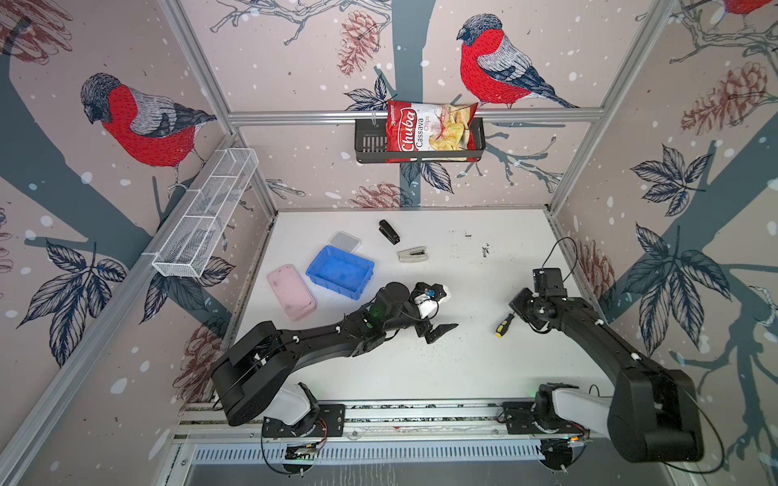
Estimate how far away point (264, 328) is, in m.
0.471
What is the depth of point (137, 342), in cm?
64.1
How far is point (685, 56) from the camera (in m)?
0.681
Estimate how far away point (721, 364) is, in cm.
62.4
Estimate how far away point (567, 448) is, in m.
0.714
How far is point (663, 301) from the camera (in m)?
0.754
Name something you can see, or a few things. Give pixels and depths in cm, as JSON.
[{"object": "grey plastic container", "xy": [344, 240], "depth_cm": 111.2}, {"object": "black stapler", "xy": [385, 227], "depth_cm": 112.5}, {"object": "red cassava chips bag", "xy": [412, 126], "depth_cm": 89.0}, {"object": "beige stapler", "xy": [414, 254], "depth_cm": 105.7}, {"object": "white wire mesh shelf", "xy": [182, 256], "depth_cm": 69.9}]
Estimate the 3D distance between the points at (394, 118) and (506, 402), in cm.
85.0
